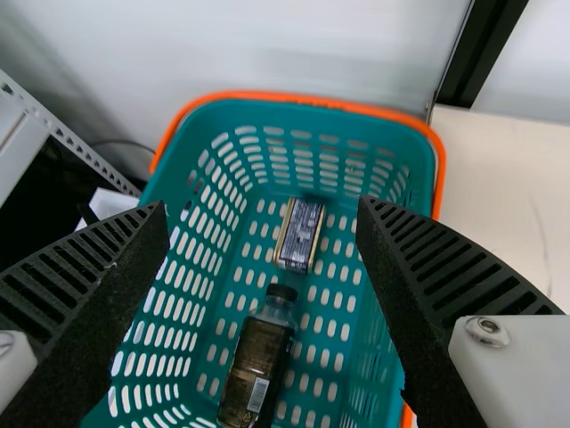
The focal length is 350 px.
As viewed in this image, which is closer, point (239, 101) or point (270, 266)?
point (239, 101)

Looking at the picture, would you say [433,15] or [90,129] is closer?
[433,15]

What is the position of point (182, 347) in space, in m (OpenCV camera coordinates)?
(-0.127, 0.171, 0.425)

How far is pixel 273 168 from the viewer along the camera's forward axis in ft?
1.663

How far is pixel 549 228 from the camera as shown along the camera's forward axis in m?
0.344

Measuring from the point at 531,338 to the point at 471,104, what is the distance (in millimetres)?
405

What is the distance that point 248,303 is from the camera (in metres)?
0.483

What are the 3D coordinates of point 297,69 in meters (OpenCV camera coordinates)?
(0.017, -0.192, 0.479)

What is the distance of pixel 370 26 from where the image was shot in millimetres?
386

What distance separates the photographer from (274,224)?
525mm

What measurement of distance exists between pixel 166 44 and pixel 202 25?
8.6 centimetres

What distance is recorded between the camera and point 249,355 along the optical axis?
38.9cm

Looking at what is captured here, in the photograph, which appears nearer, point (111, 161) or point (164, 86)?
point (164, 86)

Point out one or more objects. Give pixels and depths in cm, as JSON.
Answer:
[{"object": "bottle", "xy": [256, 369], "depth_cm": 38.2}, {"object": "can", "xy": [300, 234], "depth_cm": 46.5}]

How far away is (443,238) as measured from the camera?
101 millimetres

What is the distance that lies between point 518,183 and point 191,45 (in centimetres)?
45.8

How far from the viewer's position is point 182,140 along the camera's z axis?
0.378 meters

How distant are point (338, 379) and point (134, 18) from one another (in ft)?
1.828
